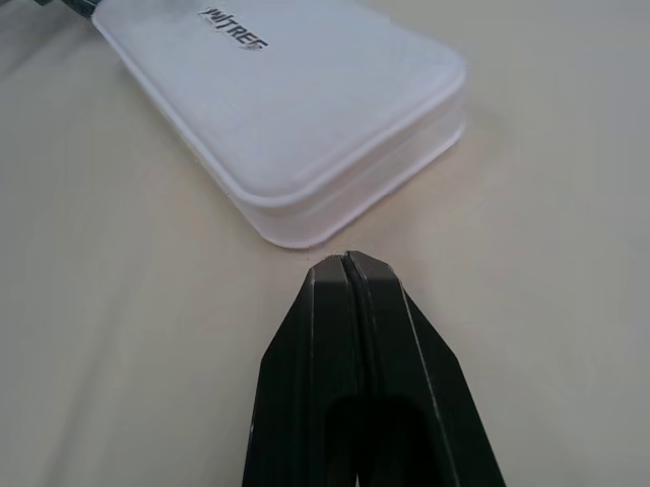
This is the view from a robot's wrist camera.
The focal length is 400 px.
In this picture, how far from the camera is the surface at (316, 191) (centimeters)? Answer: 10.5 centimeters
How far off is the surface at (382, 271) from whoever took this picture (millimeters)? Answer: 78 millimeters
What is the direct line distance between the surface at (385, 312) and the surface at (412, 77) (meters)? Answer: 0.077 meters
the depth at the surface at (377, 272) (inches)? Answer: 3.0 inches
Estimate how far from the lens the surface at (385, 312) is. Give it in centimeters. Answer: 6.6 centimeters
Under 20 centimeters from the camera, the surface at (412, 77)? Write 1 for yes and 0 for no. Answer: 1
